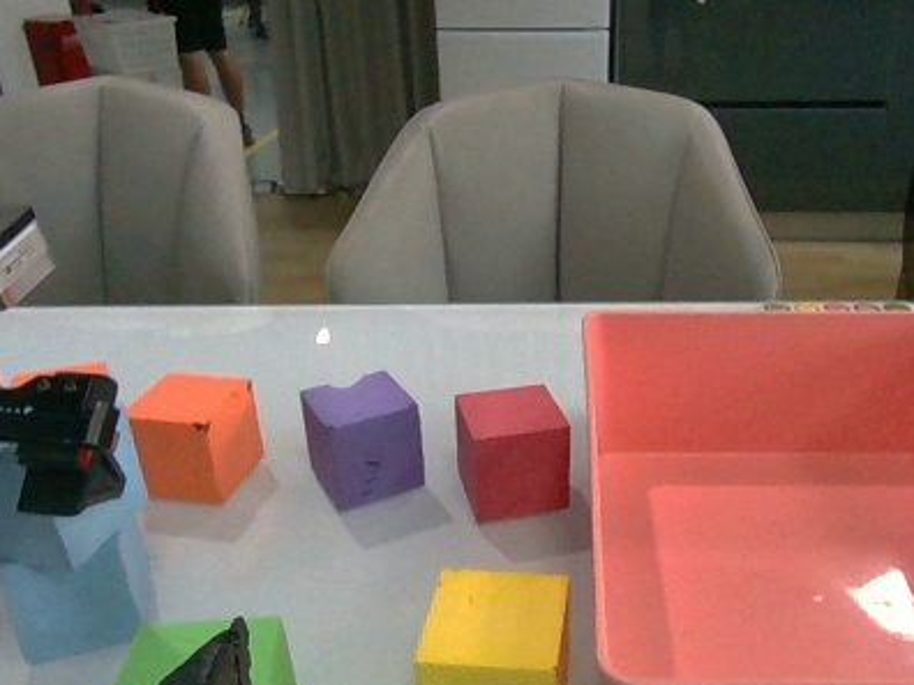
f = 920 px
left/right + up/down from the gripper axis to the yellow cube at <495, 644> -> 1.8 cm left / 19.8 cm down.
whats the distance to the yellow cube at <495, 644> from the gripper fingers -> Approximately 29.1 cm.
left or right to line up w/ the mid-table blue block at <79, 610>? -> Left.
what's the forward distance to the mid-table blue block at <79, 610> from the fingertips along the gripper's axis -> Approximately 27.6 cm.
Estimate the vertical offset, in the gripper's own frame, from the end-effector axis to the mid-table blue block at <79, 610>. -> 23.6 cm down.
